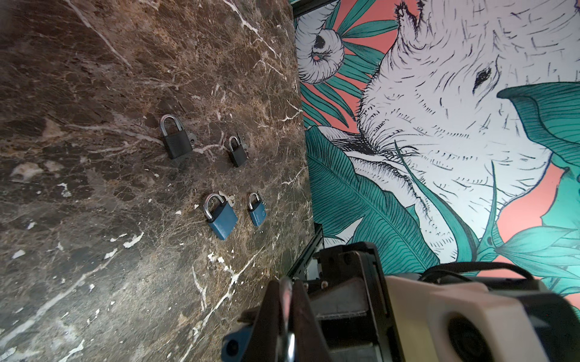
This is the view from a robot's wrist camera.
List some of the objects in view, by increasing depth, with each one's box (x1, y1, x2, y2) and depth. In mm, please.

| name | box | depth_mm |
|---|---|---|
| black padlock | [160, 114, 192, 159] | 264 |
| blue padlock | [203, 193, 238, 240] | 323 |
| black padlock | [229, 136, 248, 167] | 368 |
| blue padlock | [248, 192, 266, 227] | 410 |

